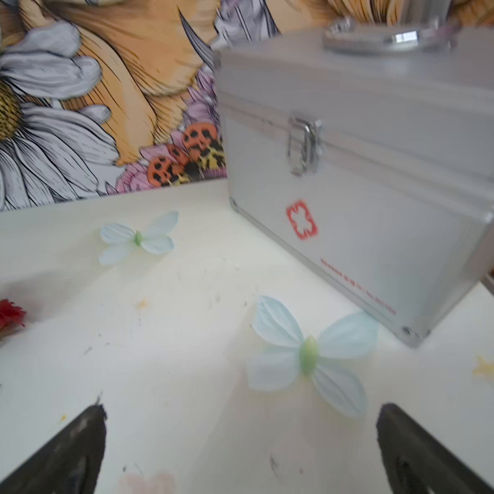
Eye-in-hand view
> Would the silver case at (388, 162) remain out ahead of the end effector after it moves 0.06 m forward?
Yes.
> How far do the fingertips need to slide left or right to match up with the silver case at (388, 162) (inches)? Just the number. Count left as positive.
-3.3
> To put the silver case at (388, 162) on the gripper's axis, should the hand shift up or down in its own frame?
up
